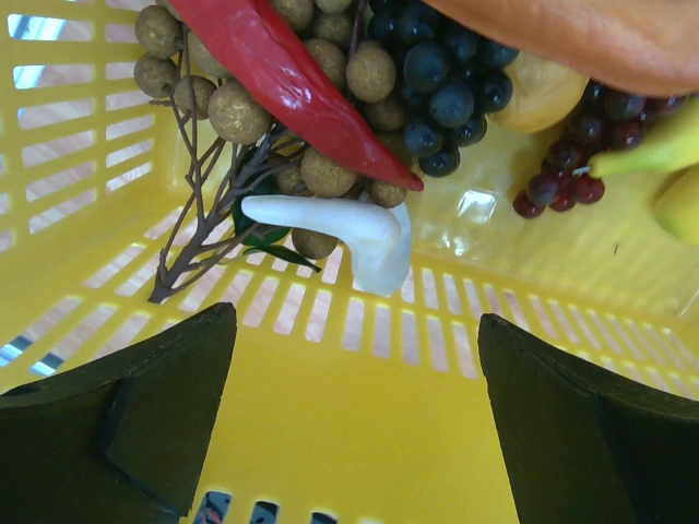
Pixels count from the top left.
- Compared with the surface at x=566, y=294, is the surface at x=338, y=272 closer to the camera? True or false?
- True.
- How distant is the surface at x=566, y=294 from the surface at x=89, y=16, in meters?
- 0.312 m.
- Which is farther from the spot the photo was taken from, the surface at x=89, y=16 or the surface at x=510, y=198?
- The surface at x=510, y=198.
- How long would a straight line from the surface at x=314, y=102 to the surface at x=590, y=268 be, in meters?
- 0.226 m.
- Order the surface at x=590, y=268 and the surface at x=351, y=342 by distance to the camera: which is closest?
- The surface at x=351, y=342.
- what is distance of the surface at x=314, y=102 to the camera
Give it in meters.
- 0.170 m.
